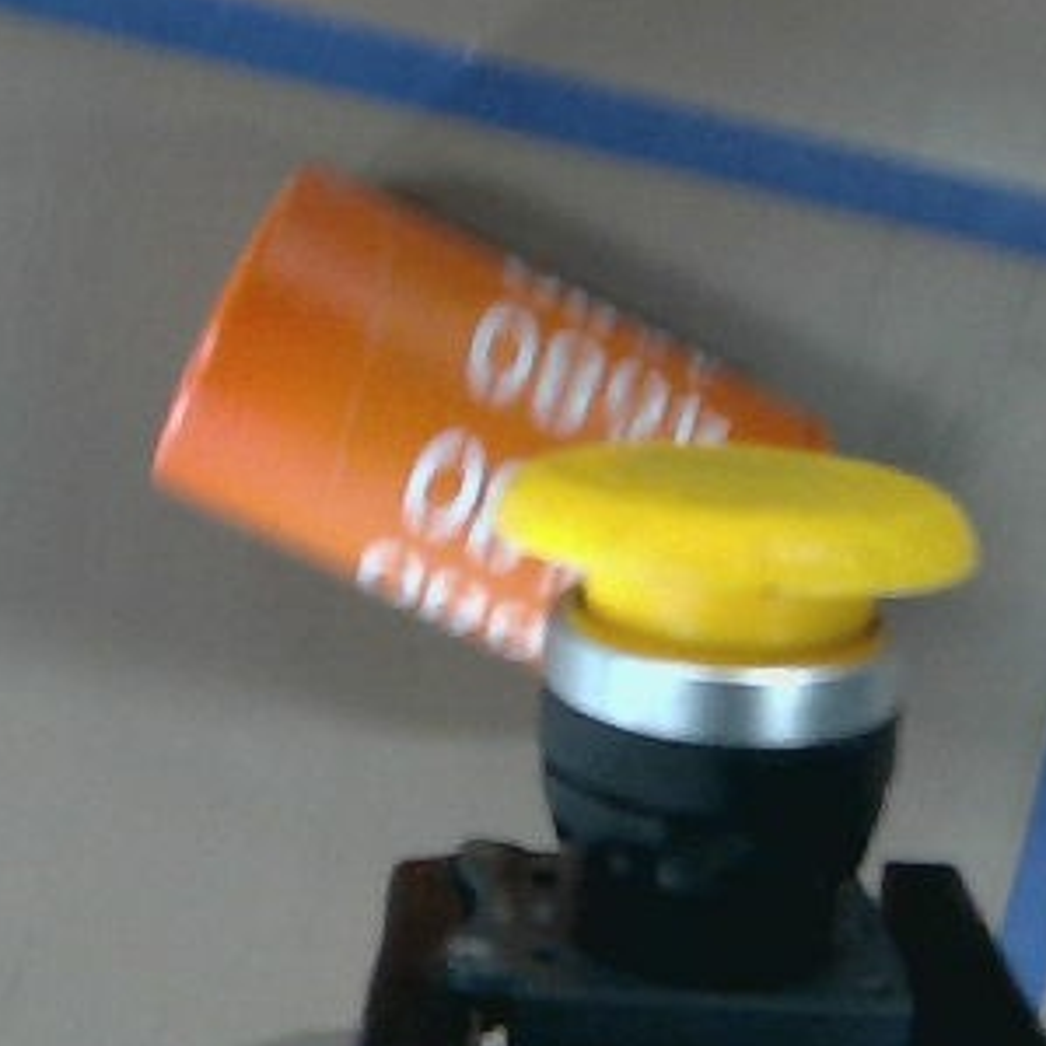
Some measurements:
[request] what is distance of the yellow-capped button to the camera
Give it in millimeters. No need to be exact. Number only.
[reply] 135
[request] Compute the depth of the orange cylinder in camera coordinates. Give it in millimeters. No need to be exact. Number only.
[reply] 199
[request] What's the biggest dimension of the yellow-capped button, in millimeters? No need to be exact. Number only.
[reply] 39
